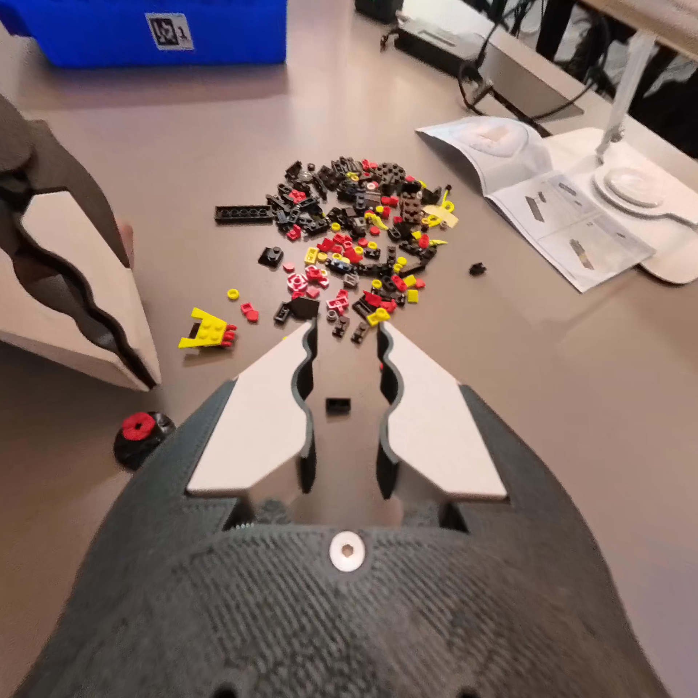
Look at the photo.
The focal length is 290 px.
(1) Tell me how far into the scene the open instruction booklet at (548, 196) sits, measured from the camera. A rough figure will do. Tell me briefly.
Solution: Around 31 centimetres.
(2) Tell me how far into the scene the small black brick at (338, 407) sits, measured from the camera. A rough figure will do. Tell me briefly.
Solution: Around 19 centimetres.
(3) Tell me how far into the scene the grey table at (529, 377) sits, measured from the camera. A rough figure will do. Tell me briefly.
Solution: Around 22 centimetres.
(4) Tell me how far into the scene the blue bin at (151, 34) sits, measured from the camera. A rough figure will do. Tell me briefly.
Solution: Around 33 centimetres.
(5) Tell me how far into the scene the spot at (303, 249) sits, measured from the camera. A rough figure will do. Tell me briefly.
Solution: Around 25 centimetres.
(6) Tell me how far into the scene the spot at (697, 398) sits, measured from the camera. A rough figure will do. Tell me briefly.
Solution: Around 22 centimetres.
